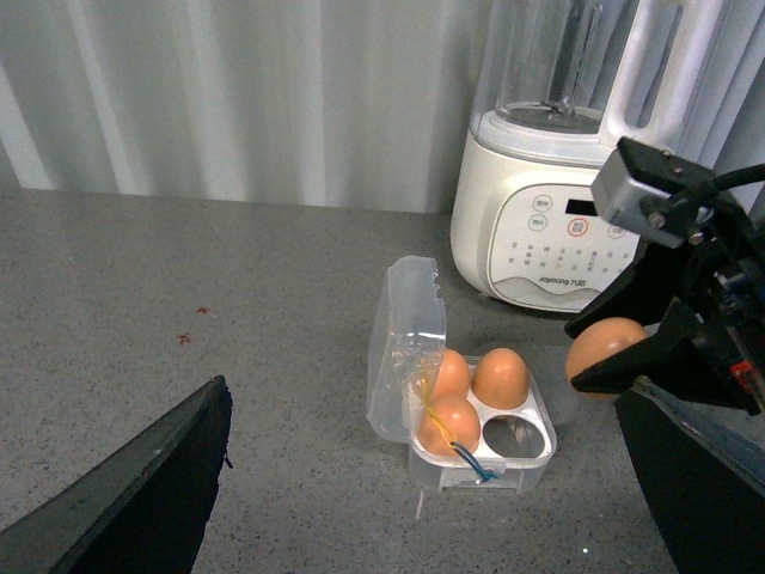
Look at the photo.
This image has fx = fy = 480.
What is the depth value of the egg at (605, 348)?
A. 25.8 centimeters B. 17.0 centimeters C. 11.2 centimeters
A
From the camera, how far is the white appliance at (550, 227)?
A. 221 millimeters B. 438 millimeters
B
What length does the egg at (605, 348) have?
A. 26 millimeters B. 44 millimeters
B
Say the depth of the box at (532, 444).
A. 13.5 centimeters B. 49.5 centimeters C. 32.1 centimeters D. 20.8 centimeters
C
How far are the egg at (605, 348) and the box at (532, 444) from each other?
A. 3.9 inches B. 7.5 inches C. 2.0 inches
A
